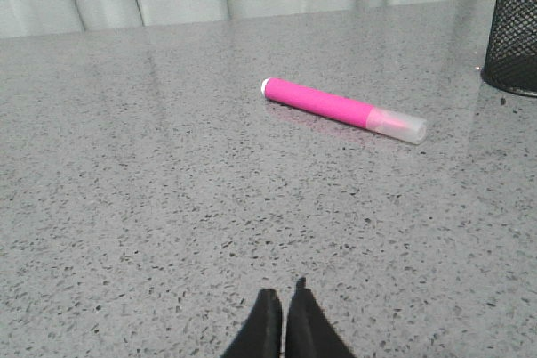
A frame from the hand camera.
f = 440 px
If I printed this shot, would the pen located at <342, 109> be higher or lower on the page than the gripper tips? Higher.
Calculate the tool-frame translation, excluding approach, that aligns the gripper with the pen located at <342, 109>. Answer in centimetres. Right: 4.1 centimetres, up: 2.4 centimetres.
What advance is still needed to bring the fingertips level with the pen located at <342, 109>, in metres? 0.194 metres.
